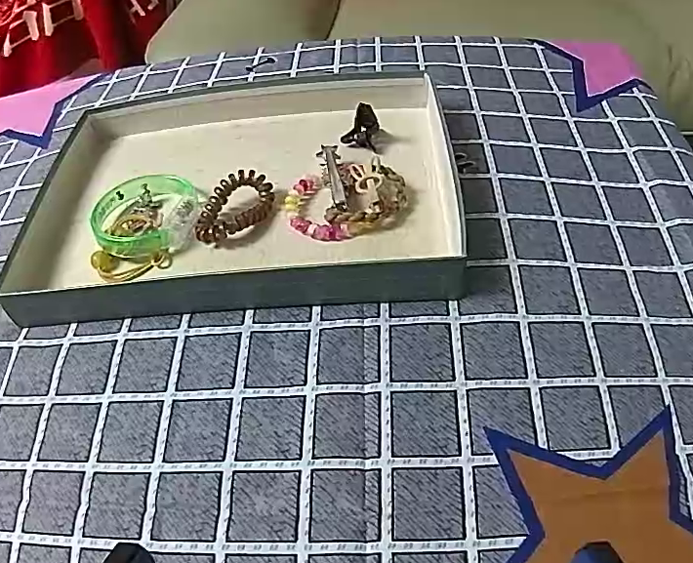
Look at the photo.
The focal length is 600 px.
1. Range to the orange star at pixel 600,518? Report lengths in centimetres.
25.4 centimetres
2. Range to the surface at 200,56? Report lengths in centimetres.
59.2 centimetres
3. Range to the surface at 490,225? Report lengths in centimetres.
38.6 centimetres
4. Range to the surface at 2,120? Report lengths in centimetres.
57.2 centimetres
